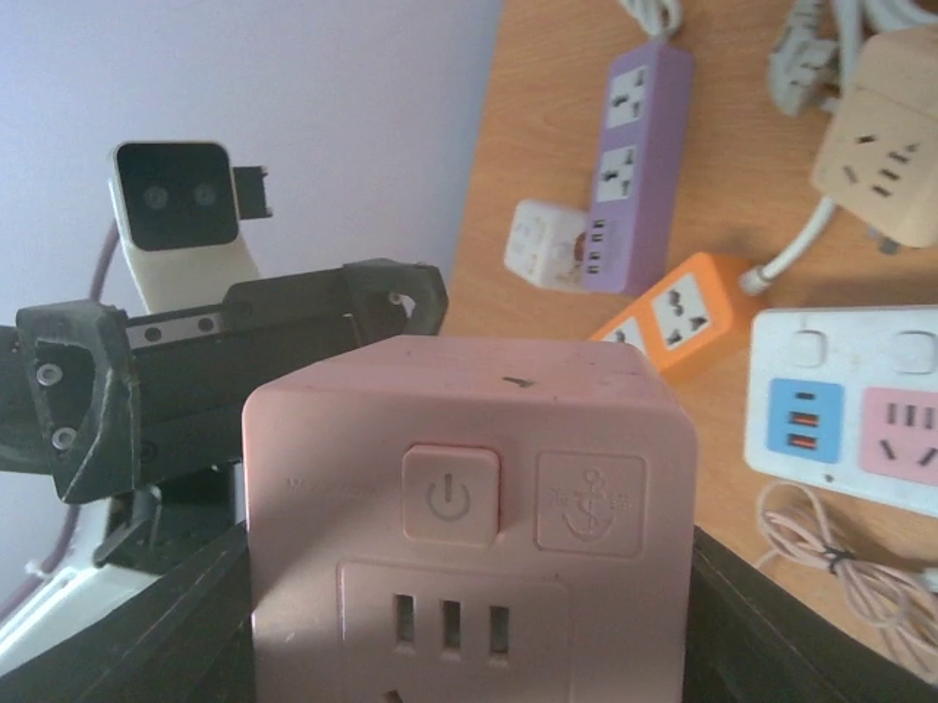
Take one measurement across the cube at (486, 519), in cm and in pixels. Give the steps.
Actual size ≈ 5.7 cm
Endpoints: (248, 519), (692, 519)
Size in pixels = 692 - 248 = 444 px
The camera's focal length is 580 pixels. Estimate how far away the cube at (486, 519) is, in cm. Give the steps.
Distance = focal length × actual size / size in pixels = 580 × 5.7 / 444 = 7.4 cm
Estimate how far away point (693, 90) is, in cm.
36.1
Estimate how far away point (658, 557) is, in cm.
6.9
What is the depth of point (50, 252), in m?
0.58
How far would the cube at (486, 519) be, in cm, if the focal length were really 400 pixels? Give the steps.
Distance = focal length × actual size / size in pixels = 400 × 5.7 / 444 = 5.1 cm
